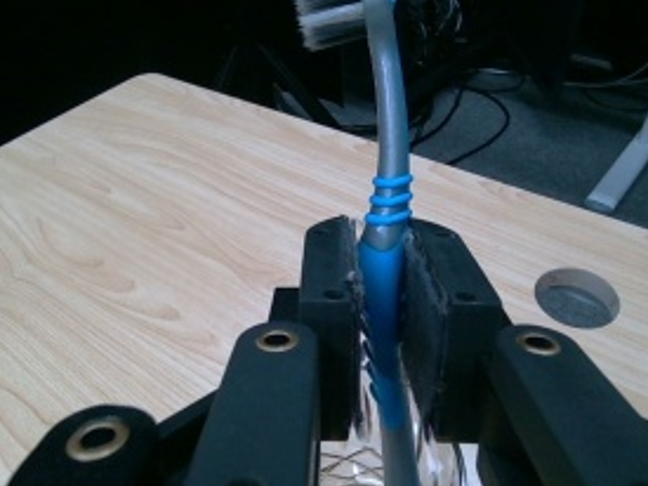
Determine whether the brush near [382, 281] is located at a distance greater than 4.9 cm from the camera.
Yep.
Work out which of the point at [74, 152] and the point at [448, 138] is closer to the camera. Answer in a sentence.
The point at [74, 152] is closer.
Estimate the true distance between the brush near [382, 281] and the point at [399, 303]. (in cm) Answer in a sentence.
My estimate is 0.6 cm.
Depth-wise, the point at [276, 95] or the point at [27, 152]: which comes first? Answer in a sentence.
The point at [27, 152] is in front.
